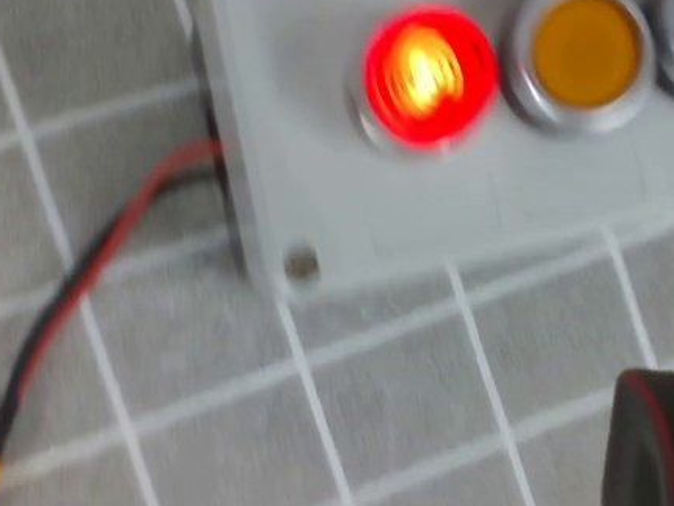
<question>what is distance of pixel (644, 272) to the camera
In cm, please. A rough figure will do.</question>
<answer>Approx. 27 centimeters.</answer>
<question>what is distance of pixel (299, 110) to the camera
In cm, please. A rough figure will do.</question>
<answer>Approx. 19 centimeters.</answer>
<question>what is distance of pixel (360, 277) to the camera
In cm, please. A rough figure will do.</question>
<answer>Approx. 19 centimeters.</answer>
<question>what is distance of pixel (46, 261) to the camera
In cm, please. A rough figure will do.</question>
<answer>Approx. 24 centimeters.</answer>
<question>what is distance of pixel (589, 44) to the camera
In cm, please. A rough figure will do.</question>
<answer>Approx. 19 centimeters.</answer>
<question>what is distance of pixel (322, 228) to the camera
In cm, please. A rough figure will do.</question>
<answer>Approx. 19 centimeters.</answer>
